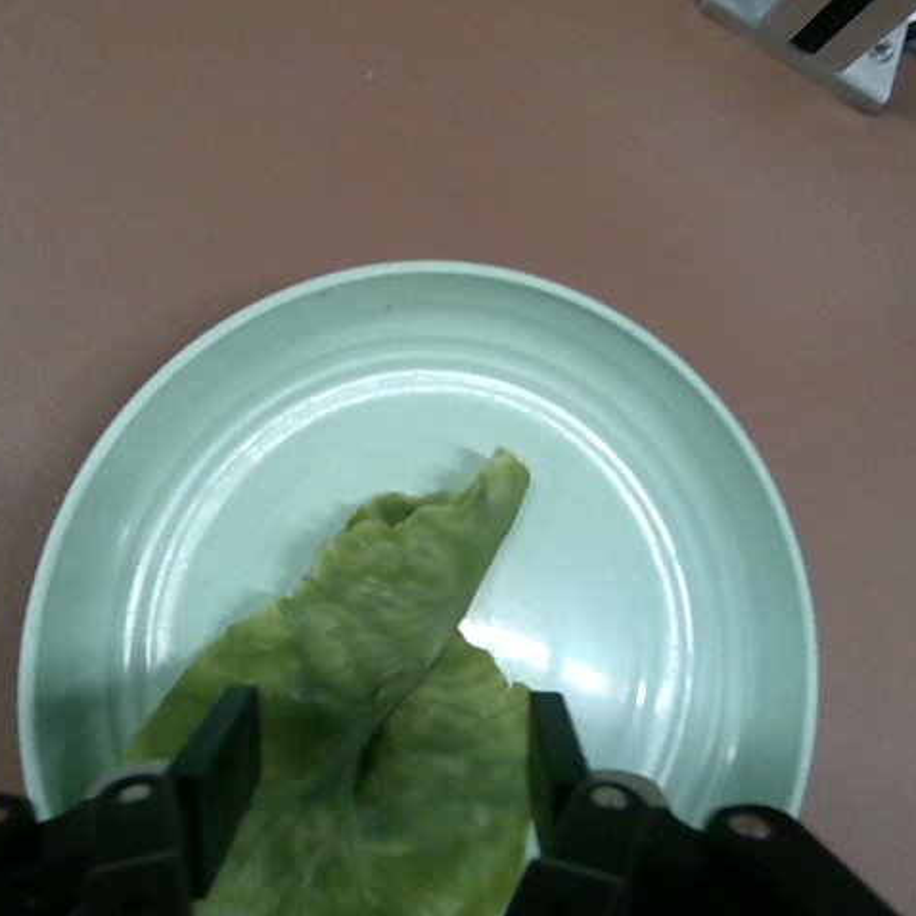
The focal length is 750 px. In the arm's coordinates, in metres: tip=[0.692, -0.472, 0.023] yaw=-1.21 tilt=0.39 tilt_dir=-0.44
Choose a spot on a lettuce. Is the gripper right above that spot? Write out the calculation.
Lettuce: at (395, 631)
Where the gripper would land: (383, 739)
Error right in the picture ≈ 0.002 m
Error up in the picture ≈ 0.025 m
Picture right, in the arm's axes = (cos(yaw), sin(yaw)) = (cos(-1.21), sin(-1.21)) = (0.353, -0.936)
Picture up, in the arm's axes = (-sin(yaw), cos(yaw)) = (0.936, 0.353)
Move = error right × picture right + error up × picture up = 0.002 × (0.353, -0.936) + 0.025 × (0.936, 0.353) = (0.024, 0.007) m
New position = tip + move = (0.692, -0.472) + (0.024, 0.007) = (0.716, -0.465) m
Length of the move = √(0.024² + 0.007²) = 0.025 m
Lined up (within 0.02 m)? 0.025 ≥ 0.02, so no
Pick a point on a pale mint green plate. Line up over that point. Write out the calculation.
Pale mint green plate: at (683, 535)
Where the gripper would land: (383, 739)
Error right in the picture ≈ 0.091 m
Error up in the picture ≈ 0.049 m
Picture right, in the arm's axes = (cos(yaw), sin(yaw)) = (cos(-1.21), sin(-1.21)) = (0.353, -0.936)
Picture up, in the arm's axes = (-sin(yaw), cos(yaw)) = (0.936, 0.353)
Move = error right × picture right + error up × picture up = 0.091 × (0.353, -0.936) + 0.049 × (0.936, 0.353) = (0.078, -0.068) m
New position = tip + move = (0.692, -0.472) + (0.078, -0.068) = (0.770, -0.540) m
Length of the move = √(0.078² + (-0.068)²) = 0.103 m
Already lined up (within 0.02 m)? 0.103 ≥ 0.02, so no
